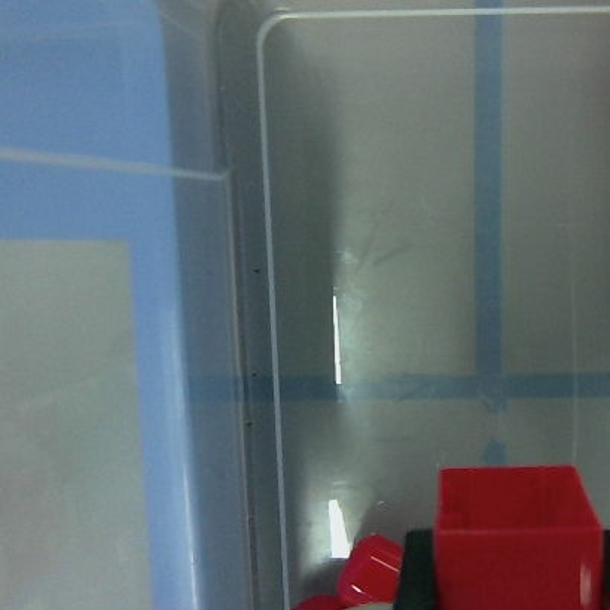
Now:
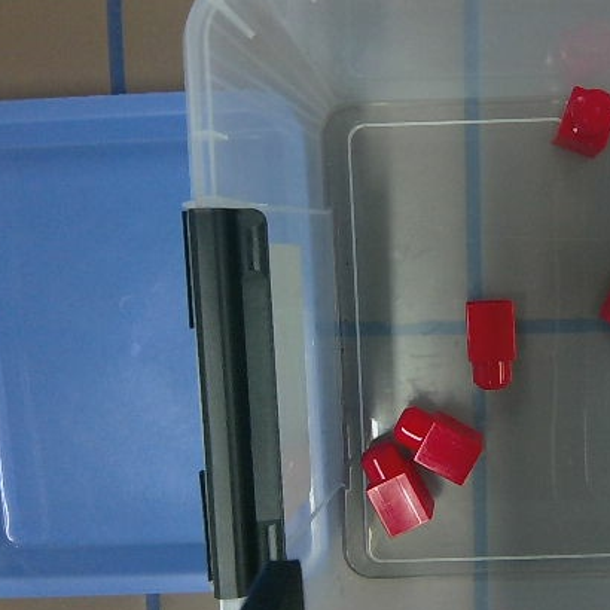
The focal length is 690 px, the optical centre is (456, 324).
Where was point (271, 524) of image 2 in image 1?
out of view
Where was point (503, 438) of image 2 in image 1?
hidden
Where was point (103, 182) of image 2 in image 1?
out of view
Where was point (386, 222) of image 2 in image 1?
[328, 196]
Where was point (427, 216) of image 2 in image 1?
[404, 186]
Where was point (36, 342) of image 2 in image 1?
out of view
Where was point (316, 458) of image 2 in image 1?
out of view
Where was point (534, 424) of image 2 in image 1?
hidden
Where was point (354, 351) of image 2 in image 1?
[271, 429]
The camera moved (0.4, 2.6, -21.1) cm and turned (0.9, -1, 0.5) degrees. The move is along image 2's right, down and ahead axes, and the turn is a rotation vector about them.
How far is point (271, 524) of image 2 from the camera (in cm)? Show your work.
In image 1: out of view, so can't triangulate
Estimated depth ≈ 32.2 cm
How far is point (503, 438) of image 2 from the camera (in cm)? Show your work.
In image 1: hidden, so can't triangulate
Estimated depth ≈ 48.3 cm
